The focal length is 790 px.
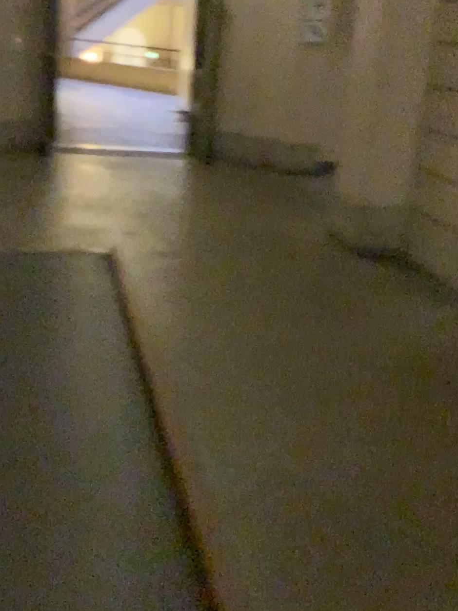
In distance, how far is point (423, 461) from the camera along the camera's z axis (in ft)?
9.64

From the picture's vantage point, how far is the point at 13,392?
267 cm

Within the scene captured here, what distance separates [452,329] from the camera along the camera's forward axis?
4278mm

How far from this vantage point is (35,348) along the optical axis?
10.2ft

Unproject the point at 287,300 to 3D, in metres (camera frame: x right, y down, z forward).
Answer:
(0.33, -0.03, 4.49)

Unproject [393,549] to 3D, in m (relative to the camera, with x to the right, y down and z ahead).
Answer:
(0.49, 0.73, 2.45)

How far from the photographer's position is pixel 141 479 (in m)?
2.14

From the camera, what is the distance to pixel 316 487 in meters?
2.72

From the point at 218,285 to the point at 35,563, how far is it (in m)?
2.97

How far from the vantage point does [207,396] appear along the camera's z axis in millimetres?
3291

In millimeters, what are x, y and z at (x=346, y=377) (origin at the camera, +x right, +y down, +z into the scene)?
(526, 320, 3576)

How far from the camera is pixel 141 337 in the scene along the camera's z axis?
3.61 meters

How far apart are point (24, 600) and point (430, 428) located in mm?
1973

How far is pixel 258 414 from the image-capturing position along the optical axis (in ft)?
10.4
